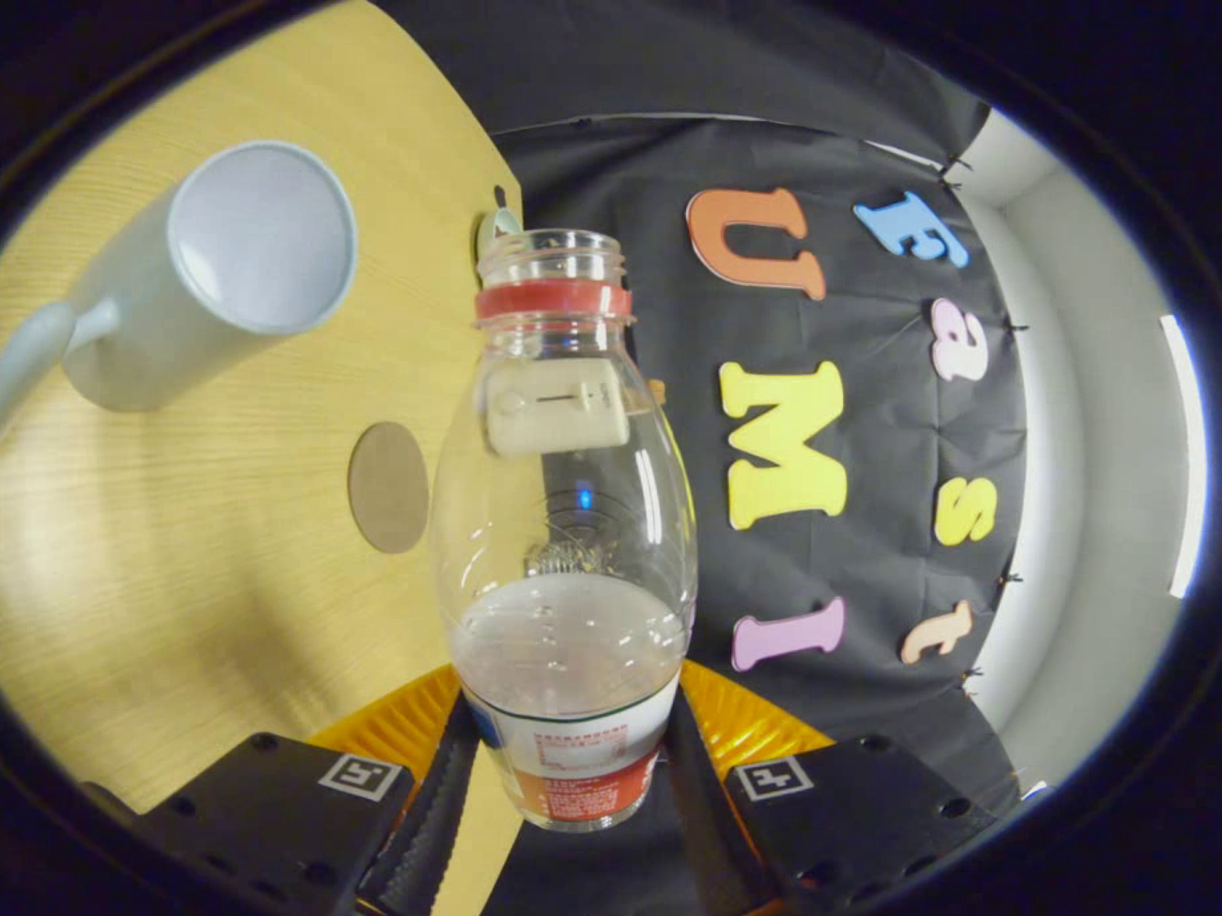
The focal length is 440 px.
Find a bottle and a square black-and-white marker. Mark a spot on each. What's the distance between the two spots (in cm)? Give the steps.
Bottle: pixel (565, 560), depth ≈ 8.7 cm
Square black-and-white marker: pixel (359, 775), depth ≈ 6.3 cm
Offset in the image plane ≈ 6.6 cm
Depth offset = 8.7 − 6.3 = 2.4 cm
Straight-line distance = √(offset in the image plane² + depth offset²) = √(6.6² + 2.4²) = 7.0 cm
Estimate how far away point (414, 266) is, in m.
0.366
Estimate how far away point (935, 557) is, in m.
0.845
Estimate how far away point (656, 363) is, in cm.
79.5
